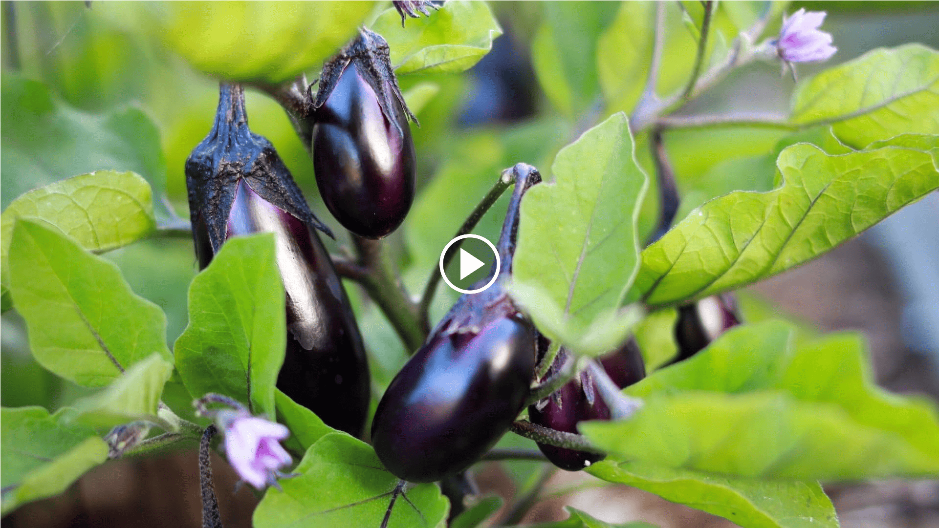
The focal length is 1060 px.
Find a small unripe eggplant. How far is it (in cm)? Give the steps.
Pixel: (304, 264)
Edge pixels: (223, 83), (360, 432)
Apparent size = sqrt((360 - 223)**2 + (432 - 83)**2) = 375 px
Real size ~ 13.1 cm
Distance = focal length * real size / apparent size = 1060 * 13.1 / 375 = 37.0 cm
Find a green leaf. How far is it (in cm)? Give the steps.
Pixel: (582, 231)
Edge pixels: (556, 336), (614, 115)
Apparent size = sqrt((614 - 556)**2 + (336 - 115)**2) = 228 px
Real size ~ 7.2 cm
Distance = focal length * real size / apparent size = 1060 * 7.2 / 228 = 33.5 cm
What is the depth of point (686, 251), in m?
0.384
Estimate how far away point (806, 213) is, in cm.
37.9
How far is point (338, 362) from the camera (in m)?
0.376
